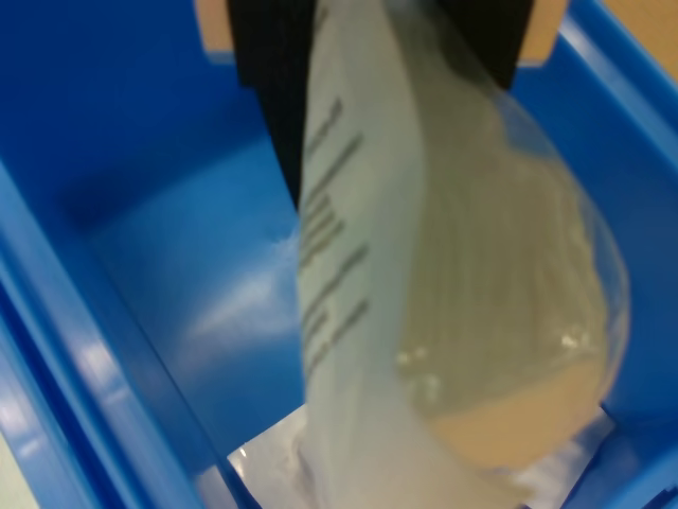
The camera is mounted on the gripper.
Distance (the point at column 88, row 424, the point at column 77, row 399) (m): 0.005
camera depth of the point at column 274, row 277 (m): 0.256
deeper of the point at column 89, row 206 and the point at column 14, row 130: point at column 89, row 206
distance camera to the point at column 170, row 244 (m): 0.258
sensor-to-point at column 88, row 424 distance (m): 0.122
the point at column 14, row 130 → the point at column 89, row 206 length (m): 0.049
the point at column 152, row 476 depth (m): 0.122
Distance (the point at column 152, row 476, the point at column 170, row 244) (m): 0.147
